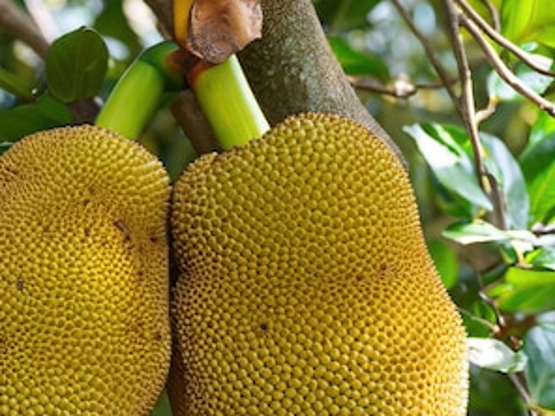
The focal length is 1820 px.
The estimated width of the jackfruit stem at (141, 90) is 0.04 m.
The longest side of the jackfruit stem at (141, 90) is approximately 0.09 m.
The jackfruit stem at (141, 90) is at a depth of 1.59 m.
